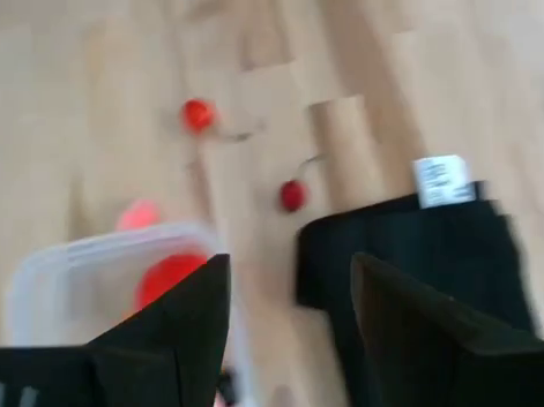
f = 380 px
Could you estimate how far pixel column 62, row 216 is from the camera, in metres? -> 0.300 metres
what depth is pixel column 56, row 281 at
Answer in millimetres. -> 290 millimetres
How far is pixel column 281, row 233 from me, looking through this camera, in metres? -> 0.296 metres
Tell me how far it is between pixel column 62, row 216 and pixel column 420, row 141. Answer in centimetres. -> 29.7 centimetres
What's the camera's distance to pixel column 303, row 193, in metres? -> 0.288 metres
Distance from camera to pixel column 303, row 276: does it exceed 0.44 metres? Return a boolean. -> False
